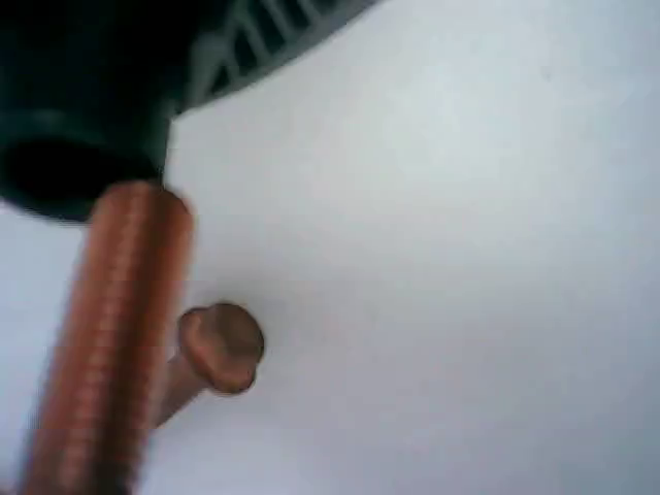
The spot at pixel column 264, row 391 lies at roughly 181 mm from the camera.
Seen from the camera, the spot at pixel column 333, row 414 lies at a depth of 179 mm.
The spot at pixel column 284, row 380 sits 184 mm from the camera.
